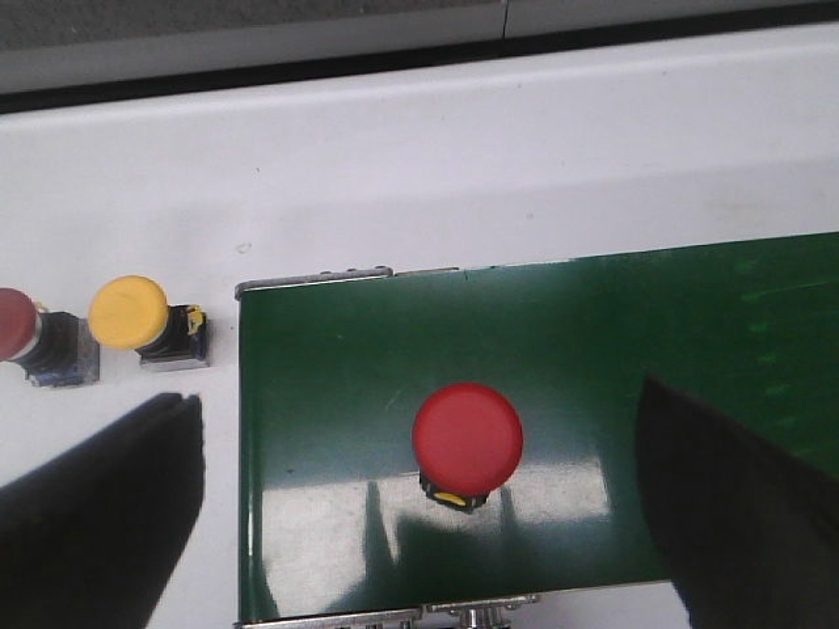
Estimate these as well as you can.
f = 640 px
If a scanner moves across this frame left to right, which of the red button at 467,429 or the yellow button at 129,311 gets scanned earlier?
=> The yellow button
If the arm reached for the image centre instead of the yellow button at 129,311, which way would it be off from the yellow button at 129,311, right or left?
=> Right
